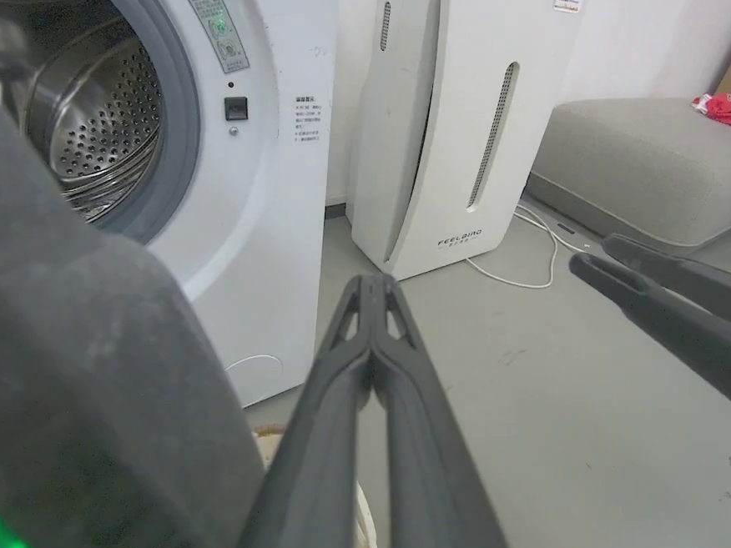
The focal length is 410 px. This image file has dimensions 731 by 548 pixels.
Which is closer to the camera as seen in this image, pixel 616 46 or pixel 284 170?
pixel 284 170

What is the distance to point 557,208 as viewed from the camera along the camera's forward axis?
1167 millimetres

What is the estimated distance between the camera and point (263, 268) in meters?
0.50

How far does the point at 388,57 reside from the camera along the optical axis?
0.81m

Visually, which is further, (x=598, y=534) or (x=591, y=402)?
(x=591, y=402)

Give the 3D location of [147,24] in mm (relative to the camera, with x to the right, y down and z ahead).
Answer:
(-176, -201, 321)

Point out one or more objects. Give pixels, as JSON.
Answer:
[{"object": "door", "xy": [17, 348]}]

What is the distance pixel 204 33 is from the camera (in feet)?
1.11

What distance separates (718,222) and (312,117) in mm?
1120

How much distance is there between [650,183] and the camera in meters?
0.95

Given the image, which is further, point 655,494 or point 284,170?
point 655,494

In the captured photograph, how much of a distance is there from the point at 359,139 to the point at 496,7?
0.47 metres

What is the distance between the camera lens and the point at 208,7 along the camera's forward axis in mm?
328

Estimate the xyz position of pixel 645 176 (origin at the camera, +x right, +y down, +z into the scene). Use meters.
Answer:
(0.688, -0.240, 0.959)

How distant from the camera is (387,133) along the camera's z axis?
0.86 metres

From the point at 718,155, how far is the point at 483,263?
0.61 metres

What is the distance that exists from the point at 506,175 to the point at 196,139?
0.68 metres

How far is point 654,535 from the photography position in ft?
1.89
